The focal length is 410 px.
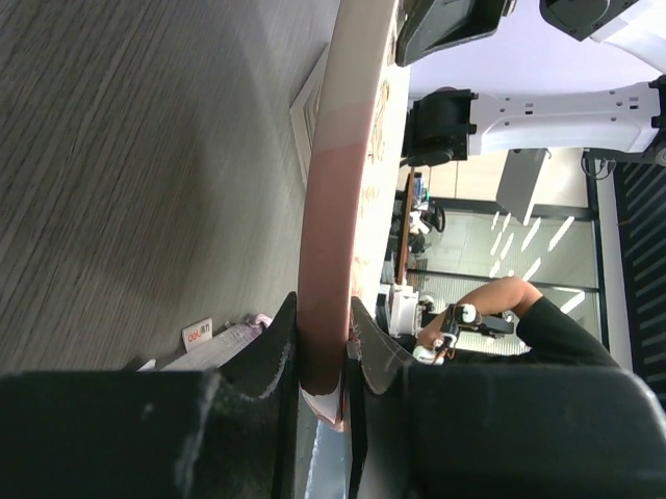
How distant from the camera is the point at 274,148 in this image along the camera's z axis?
0.281 m

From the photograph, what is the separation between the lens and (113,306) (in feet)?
0.481

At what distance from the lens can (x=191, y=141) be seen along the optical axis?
184mm

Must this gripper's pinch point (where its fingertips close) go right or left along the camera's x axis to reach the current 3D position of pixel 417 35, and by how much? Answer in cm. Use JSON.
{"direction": "right", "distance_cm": 4.4}

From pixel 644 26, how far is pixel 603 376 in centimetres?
40.0

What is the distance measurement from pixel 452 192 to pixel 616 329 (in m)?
1.924

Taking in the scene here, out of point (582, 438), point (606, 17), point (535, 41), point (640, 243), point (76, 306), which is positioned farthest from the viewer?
point (640, 243)

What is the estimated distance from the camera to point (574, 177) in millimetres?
4030

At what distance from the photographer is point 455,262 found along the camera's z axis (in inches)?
164.16

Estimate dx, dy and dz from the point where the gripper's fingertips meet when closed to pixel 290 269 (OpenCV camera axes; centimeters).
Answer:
(-3.3, -0.3, 19.3)

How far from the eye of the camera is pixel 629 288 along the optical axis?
3.493m

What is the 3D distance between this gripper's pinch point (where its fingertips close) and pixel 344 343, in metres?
0.049

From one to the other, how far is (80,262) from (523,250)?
439.1 cm

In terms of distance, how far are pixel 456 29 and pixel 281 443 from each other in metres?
0.240

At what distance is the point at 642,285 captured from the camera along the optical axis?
10.964ft

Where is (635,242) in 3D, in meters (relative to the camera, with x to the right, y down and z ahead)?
(2.589, -0.078, 3.472)

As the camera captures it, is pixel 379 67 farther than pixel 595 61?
No

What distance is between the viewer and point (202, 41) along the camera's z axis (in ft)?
0.601

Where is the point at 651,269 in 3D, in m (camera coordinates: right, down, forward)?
(2.575, 0.146, 3.272)

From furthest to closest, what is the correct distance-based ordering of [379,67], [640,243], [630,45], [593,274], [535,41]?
[593,274] > [640,243] > [535,41] > [630,45] > [379,67]

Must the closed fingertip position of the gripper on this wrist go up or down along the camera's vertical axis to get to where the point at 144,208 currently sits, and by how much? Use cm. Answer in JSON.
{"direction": "up", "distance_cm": 3.5}

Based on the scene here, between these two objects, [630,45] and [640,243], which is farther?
[640,243]

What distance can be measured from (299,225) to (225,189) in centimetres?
13.8

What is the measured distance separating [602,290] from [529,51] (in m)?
3.611

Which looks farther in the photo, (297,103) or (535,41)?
(535,41)

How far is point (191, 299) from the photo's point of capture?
198 millimetres

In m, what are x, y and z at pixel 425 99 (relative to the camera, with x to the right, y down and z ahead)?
(0.118, -0.198, 0.528)
